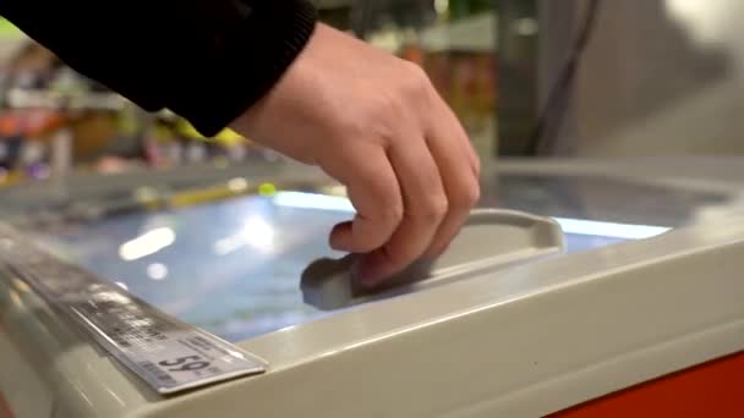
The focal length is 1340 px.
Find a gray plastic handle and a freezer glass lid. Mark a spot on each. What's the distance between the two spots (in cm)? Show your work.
Gray plastic handle: pixel (455, 263), depth: about 69.9 cm
Freezer glass lid: pixel (293, 230), depth: about 94.0 cm
Gap across the image: about 10.0 cm
Depth gap = 94.0 - 69.9 = 24.1 cm
Total distance = sqrt(gap across the image^2 + depth gap^2) = sqrt(10.0^2 + 24.1^2) = 26.1 cm
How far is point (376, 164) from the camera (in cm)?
60.9
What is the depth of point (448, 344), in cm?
57.4
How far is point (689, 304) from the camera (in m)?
0.642
